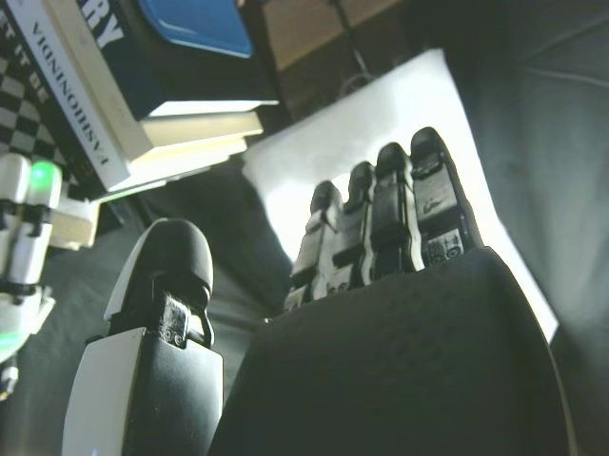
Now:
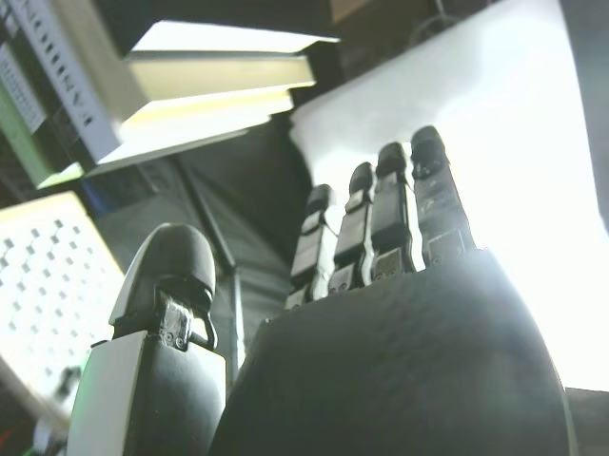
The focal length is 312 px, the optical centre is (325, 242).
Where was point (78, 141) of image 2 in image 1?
[93, 175]
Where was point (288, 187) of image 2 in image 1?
[243, 218]
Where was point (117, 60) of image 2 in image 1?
[134, 122]
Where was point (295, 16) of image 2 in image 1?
[247, 89]
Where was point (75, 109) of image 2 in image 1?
[94, 153]
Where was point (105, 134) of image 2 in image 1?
[118, 169]
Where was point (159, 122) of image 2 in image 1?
[154, 160]
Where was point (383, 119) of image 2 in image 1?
[324, 155]
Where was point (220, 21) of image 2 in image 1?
[201, 98]
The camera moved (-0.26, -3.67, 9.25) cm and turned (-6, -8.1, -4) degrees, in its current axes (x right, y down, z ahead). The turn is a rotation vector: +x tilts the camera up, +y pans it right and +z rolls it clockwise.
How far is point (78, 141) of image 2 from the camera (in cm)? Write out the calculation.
Same point in image 1: (93, 175)
Lens distortion: small
Without the rotation = (93, 175) rotated by (6, 8.1, 4) degrees = (156, 134)
Parallax in x = 156 - 78 = 78 px
Pixels from centre = 156 - 325 = -169 px
Depth = (focal length * move right - pixels from centre * move ahead) / parallax = (312 * (-0.26) - (-169) * 9.25) / 78 = (-81.12 - (-1563.25)) / 78 = 1482.13 / 78 = 19.0 cm
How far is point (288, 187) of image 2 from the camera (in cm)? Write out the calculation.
Same point in image 1: (243, 218)
Lens distortion: small
Without the rotation = (243, 218) rotated by (6, 8.1, 4) degrees = (291, 182)
Parallax in y = 182 - 187 = -5 px, too small to triangulate
Depth ≈ 106.0 cm
